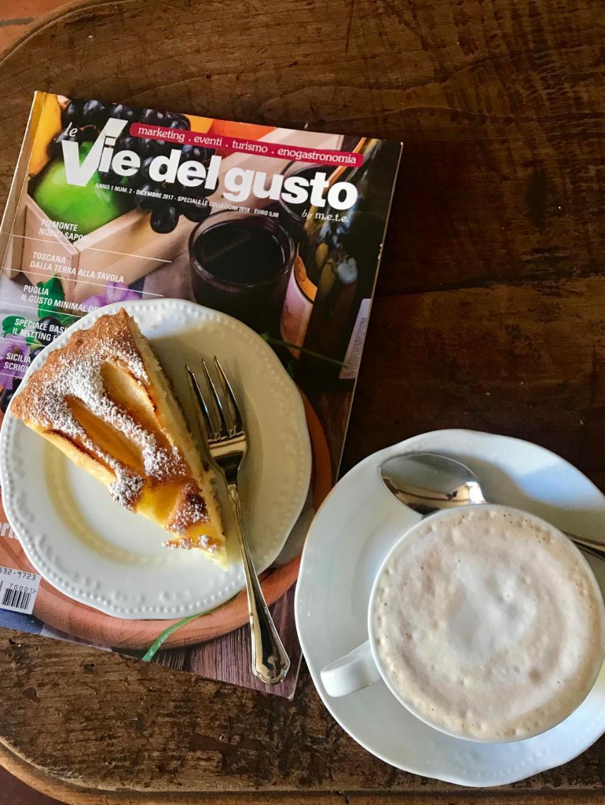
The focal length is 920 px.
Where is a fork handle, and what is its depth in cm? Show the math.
Location: (259, 612)
Edges: (230, 483), (276, 683)
Size in pixels = √((276 - 230)² + (683 - 483)²) = 205 px
Real size ≈ 10.5 cm
Depth = focal length · real size / size in pixels = 920 · 10.5 / 205 = 47.1 cm
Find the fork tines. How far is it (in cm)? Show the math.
Location: (216, 404)
Edges: (201, 361), (230, 438)
Size in pixels = √((230 - 201)² + (438 - 361)²) = 82 px
Real size ≈ 4.3 cm
Depth = focal length · real size / size in pixels = 920 · 4.3 / 82 = 48.2 cm
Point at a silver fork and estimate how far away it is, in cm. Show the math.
Location: (229, 465)
Edges: (204, 361), (272, 684)
Size in pixels = √((272 - 204)² + (684 - 361)²) = 330 px
Real size ≈ 17.3 cm
Depth = focal length · real size / size in pixels = 920 · 17.3 / 330 = 48.2 cm
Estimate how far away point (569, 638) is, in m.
0.417
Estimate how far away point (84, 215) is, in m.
0.513
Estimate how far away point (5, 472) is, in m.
0.489
